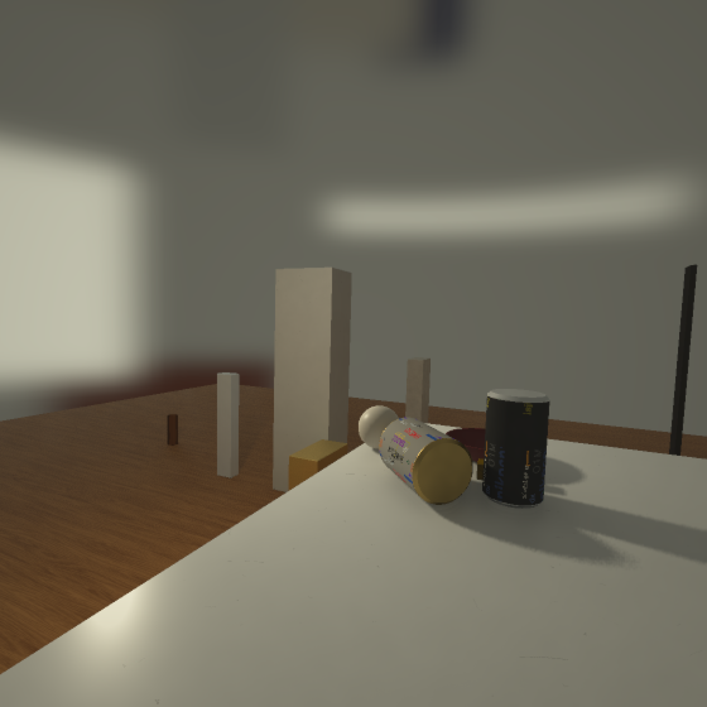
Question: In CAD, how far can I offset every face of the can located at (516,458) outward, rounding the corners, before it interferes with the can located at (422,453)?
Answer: around 2.0 cm

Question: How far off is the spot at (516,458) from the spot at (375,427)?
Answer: around 22.6 cm

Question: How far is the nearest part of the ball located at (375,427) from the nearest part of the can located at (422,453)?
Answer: around 6.9 cm

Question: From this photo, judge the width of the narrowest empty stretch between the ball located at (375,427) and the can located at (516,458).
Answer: around 16.0 cm

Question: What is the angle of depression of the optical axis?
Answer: around 4 deg

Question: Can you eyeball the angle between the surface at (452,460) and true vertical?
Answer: around 0 deg

